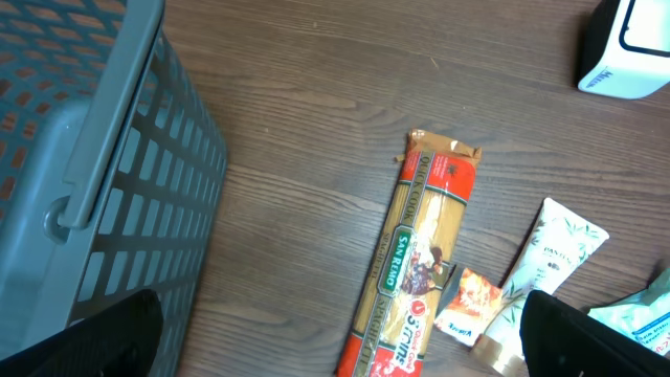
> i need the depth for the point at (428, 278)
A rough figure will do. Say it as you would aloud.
three hundred seventy-three millimetres
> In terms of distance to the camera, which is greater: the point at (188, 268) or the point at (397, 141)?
the point at (397, 141)
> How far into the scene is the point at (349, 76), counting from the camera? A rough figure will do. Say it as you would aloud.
four hundred fifty-two millimetres
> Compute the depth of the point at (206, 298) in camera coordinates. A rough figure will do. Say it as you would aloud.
four hundred three millimetres
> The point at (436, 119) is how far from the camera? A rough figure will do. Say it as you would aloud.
four hundred forty-two millimetres
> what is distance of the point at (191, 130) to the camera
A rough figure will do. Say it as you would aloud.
two hundred eighty-six millimetres
